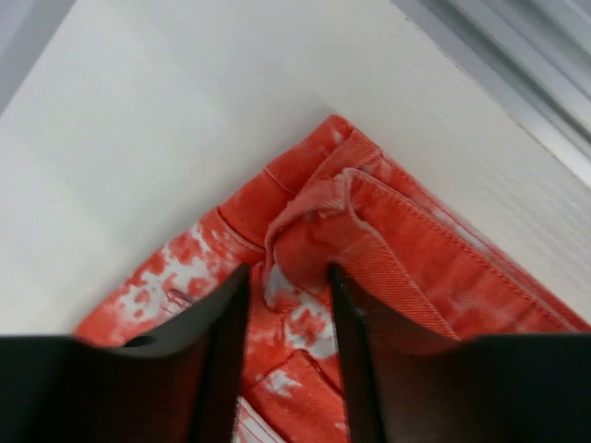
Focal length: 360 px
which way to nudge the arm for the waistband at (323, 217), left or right right
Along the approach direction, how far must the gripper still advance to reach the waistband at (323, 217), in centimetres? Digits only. 1.1
